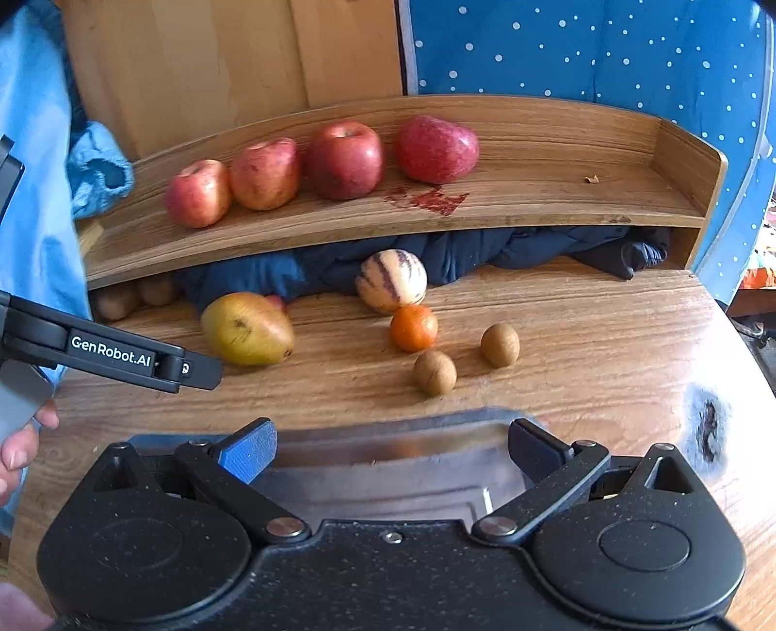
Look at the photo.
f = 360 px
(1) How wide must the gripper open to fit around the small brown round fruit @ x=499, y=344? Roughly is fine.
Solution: Around 3 centimeters.
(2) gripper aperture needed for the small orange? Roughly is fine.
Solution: Around 3 centimeters.
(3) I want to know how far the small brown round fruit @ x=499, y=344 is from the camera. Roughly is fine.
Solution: Around 23 centimeters.
